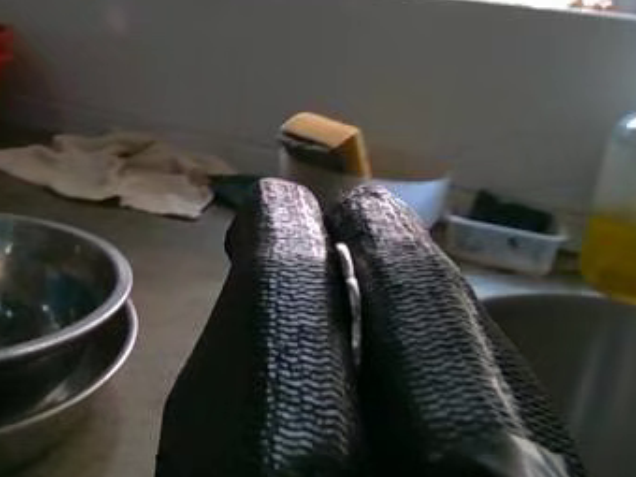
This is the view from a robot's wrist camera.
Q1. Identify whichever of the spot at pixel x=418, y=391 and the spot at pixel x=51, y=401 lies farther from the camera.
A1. the spot at pixel x=51, y=401

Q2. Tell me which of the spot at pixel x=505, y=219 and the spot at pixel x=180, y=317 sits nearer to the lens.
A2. the spot at pixel x=180, y=317

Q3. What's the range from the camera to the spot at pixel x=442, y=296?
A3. about 0.073m

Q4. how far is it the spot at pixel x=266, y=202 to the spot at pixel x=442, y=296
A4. about 0.025m

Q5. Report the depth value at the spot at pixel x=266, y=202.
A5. about 0.088m

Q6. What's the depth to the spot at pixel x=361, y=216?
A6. about 0.088m

